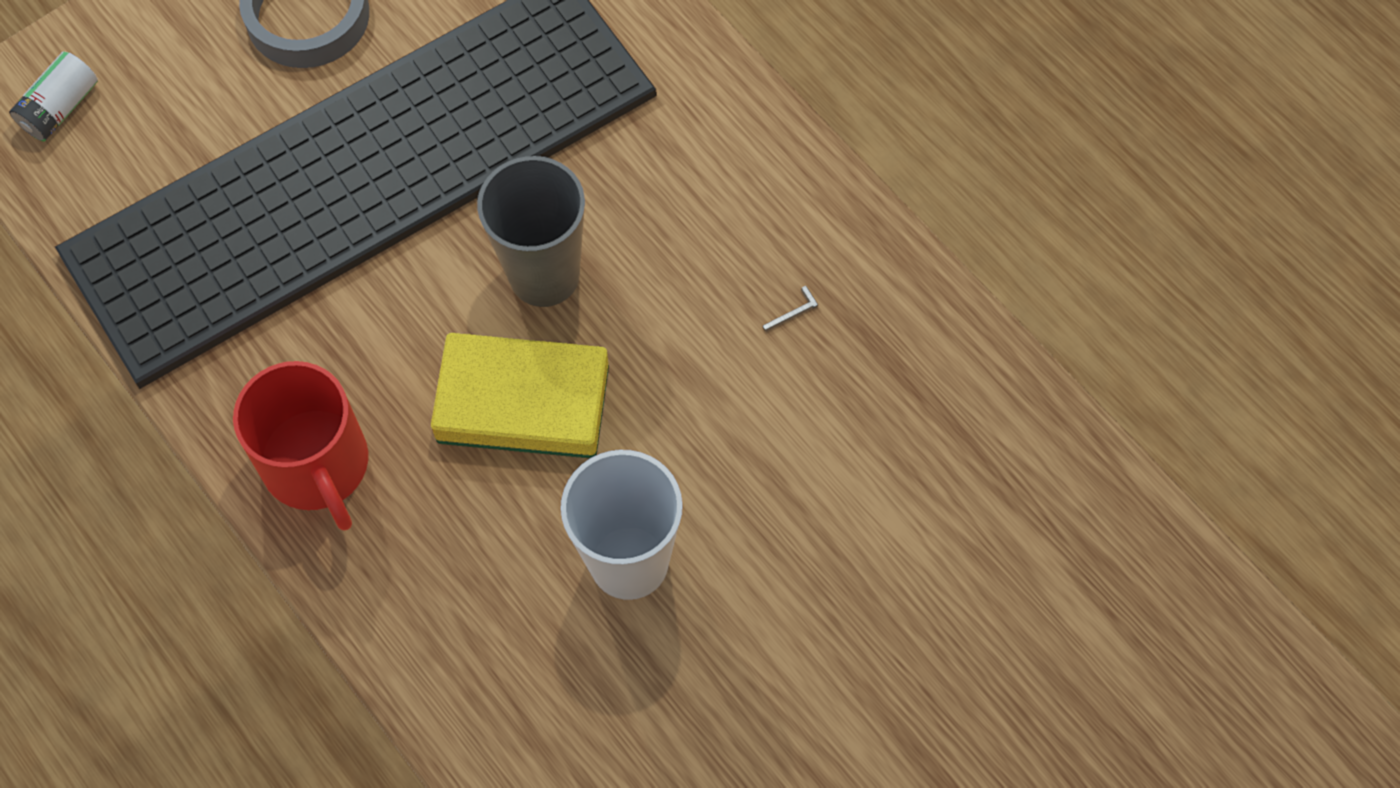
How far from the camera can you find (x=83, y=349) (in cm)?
244.0

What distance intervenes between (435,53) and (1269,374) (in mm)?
1296

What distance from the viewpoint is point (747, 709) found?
1304 mm

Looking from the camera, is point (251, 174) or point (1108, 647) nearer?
point (1108, 647)

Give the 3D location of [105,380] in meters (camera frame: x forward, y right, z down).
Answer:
(2.423, -0.725, -0.016)

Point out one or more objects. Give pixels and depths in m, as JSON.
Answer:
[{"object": "mug", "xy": [298, 430], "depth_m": 1.383}, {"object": "sponge", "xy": [520, 395], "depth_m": 1.364}]

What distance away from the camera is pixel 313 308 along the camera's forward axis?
142.5 cm

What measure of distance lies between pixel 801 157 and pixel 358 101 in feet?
1.087

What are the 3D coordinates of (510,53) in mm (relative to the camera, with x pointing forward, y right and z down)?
(1492, -142, -256)

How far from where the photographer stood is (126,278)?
1.417m

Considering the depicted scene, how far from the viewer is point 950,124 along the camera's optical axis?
2.553 meters

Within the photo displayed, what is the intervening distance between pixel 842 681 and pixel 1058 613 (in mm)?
153

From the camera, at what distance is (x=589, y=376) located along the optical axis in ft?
4.492

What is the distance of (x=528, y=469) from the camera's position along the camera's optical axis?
1374mm

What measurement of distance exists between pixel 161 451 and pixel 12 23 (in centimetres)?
66.7

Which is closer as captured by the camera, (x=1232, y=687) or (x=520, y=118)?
(x=1232, y=687)

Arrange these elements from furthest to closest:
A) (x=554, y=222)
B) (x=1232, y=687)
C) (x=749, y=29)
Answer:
(x=749, y=29), (x=554, y=222), (x=1232, y=687)

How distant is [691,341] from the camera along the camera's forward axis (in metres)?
1.411
